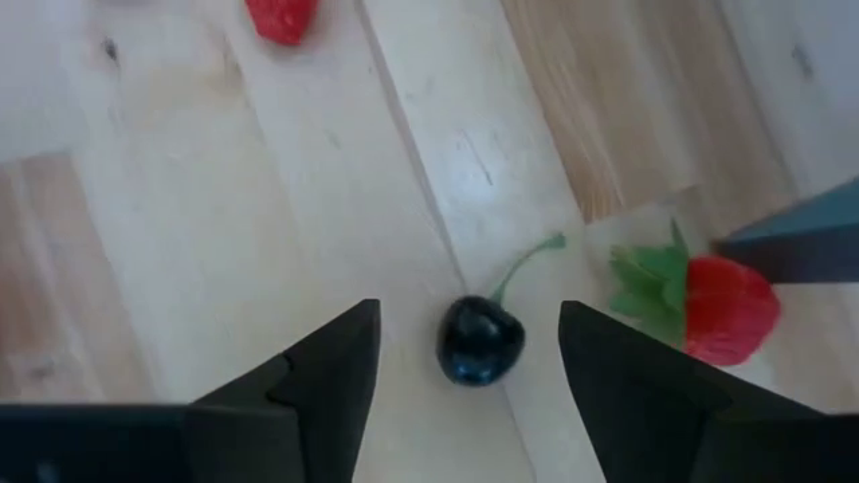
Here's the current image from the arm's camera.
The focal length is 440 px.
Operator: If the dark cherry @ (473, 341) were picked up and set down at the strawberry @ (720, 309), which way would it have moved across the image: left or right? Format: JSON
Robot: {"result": "right"}
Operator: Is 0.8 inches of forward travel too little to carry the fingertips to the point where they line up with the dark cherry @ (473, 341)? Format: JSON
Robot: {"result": false}
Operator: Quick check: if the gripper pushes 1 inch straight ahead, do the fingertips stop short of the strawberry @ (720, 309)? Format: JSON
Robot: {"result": false}
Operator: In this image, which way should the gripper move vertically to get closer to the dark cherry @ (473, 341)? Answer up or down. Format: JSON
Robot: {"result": "down"}
